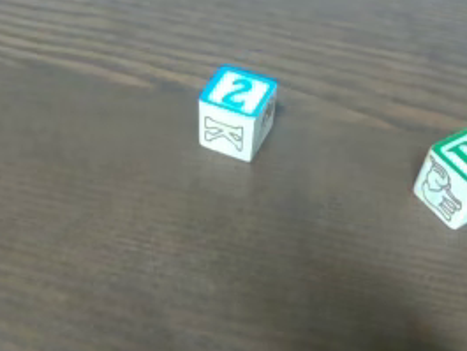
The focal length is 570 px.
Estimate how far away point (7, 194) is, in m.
0.259
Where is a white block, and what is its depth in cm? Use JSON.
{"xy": [240, 92], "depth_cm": 26.5}
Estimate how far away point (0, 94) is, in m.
0.300
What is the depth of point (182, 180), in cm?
27.3
